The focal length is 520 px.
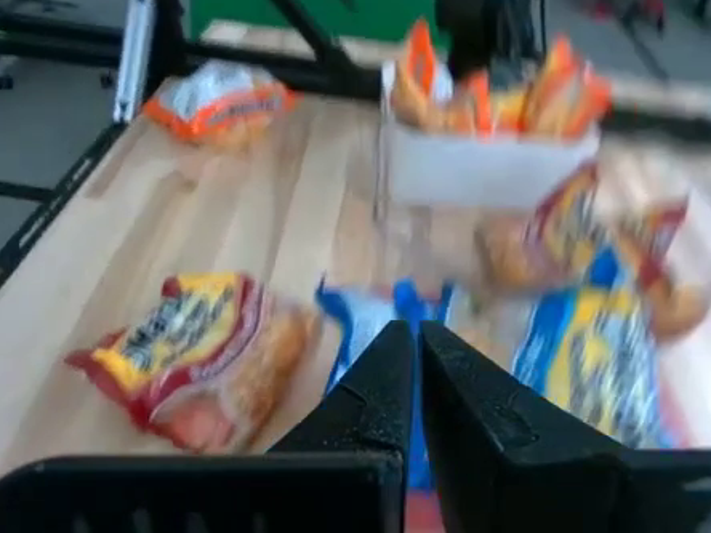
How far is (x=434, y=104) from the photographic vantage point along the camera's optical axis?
441mm

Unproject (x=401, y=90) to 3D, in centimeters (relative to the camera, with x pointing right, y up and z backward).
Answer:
(3.9, 15.1, -44.6)

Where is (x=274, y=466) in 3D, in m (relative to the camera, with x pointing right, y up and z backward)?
(-0.005, -0.014, -0.036)

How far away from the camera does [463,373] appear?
0.261 feet

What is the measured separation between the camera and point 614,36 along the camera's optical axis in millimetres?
3422

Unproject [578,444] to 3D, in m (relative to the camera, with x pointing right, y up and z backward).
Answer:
(0.026, -0.020, -0.059)

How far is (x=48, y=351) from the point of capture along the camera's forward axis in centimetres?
34.9

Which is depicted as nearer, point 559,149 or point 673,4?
point 559,149

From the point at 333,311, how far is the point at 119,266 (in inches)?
8.39

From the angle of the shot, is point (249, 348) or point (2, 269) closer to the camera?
point (249, 348)

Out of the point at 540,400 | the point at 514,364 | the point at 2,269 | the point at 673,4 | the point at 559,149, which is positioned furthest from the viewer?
the point at 673,4

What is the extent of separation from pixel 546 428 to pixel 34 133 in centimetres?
228.0

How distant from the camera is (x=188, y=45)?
0.659 m

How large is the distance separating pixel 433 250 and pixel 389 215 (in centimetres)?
5.8

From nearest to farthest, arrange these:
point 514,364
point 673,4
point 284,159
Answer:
point 514,364, point 284,159, point 673,4

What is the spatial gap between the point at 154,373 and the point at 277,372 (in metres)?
0.071

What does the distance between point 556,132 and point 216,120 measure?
1.060 feet

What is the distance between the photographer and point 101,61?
665 mm

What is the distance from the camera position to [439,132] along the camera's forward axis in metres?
0.446

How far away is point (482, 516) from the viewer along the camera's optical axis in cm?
6.5

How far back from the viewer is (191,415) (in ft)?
0.971

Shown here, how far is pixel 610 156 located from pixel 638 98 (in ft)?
0.586

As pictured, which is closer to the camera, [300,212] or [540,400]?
[540,400]
